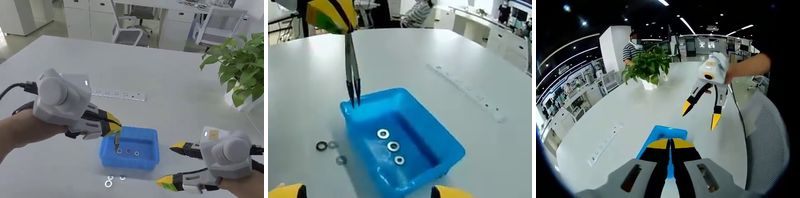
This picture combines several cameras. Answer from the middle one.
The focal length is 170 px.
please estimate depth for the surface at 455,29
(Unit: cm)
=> 295.4cm
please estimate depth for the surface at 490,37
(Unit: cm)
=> 223.9cm
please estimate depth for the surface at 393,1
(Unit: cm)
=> 394.0cm
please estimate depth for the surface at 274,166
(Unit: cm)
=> 19.1cm
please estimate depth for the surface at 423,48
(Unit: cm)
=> 68.8cm
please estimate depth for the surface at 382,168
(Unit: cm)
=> 23.1cm
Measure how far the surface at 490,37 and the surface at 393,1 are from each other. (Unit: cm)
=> 276.2cm
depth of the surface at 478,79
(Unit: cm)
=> 53.1cm
